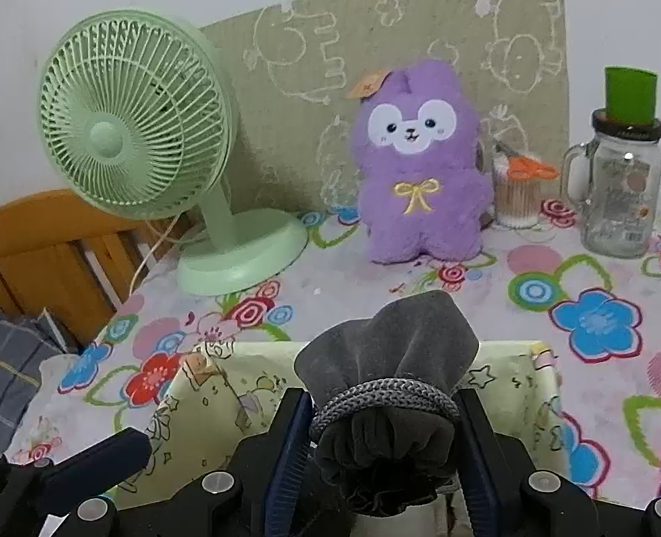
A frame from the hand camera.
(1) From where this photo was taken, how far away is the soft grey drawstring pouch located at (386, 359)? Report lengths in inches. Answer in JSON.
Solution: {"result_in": 4.3}
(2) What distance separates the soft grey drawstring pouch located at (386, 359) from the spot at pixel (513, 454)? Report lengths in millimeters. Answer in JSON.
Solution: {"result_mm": 41}
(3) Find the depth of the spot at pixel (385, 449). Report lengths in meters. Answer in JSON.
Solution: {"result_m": 0.090}
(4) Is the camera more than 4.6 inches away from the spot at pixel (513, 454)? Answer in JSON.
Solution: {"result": false}
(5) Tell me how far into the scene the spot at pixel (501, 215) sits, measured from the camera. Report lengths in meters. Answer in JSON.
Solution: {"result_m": 0.446}
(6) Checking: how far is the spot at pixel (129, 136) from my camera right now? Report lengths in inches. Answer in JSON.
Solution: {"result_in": 12.9}
